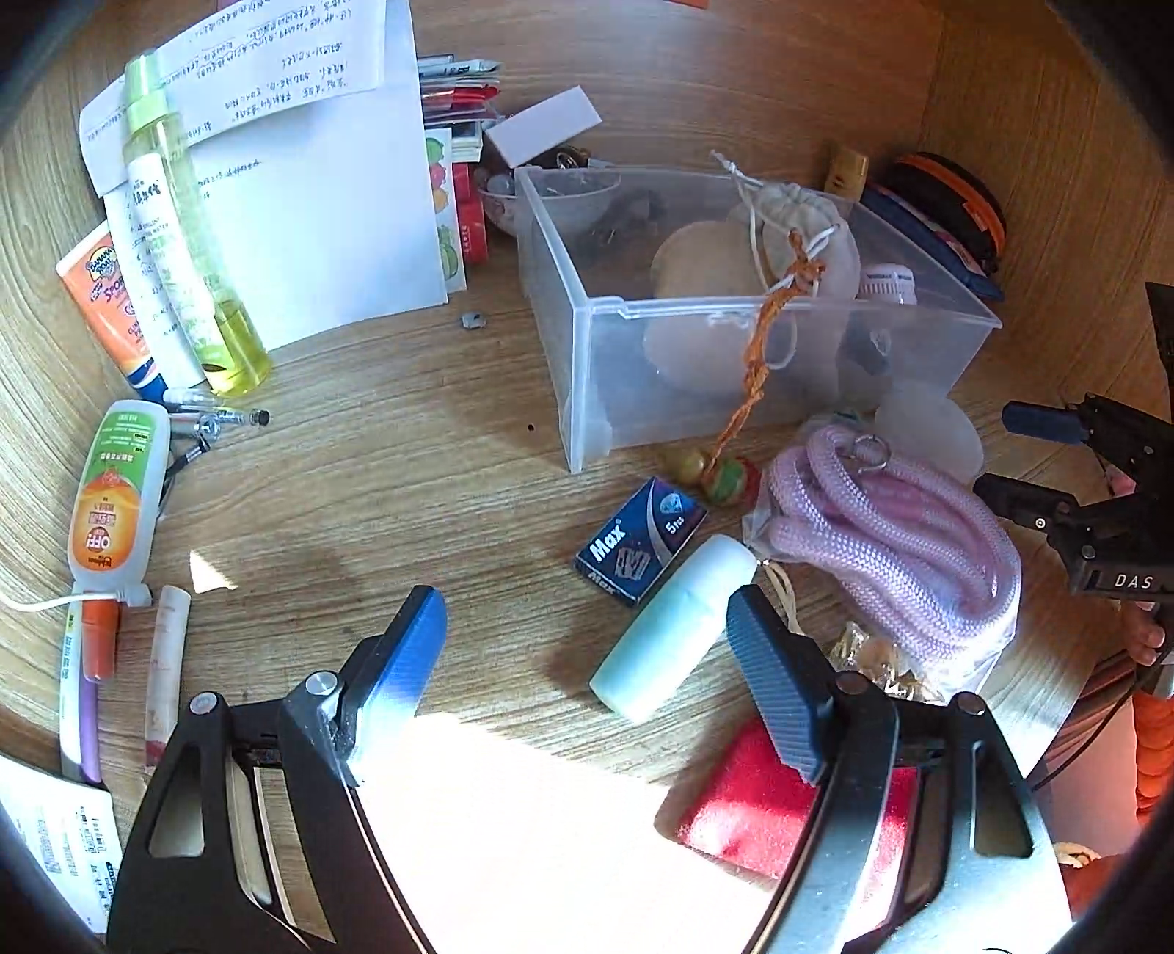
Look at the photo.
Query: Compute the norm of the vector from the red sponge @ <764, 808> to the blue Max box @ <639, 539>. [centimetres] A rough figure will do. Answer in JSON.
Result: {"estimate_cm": 10}
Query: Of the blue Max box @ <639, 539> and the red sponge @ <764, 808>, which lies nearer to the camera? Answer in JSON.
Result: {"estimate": "red sponge"}
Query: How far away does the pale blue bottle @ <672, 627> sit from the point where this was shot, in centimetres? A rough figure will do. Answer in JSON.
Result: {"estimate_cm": 13}
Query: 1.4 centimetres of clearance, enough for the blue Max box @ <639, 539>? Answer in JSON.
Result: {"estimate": false}
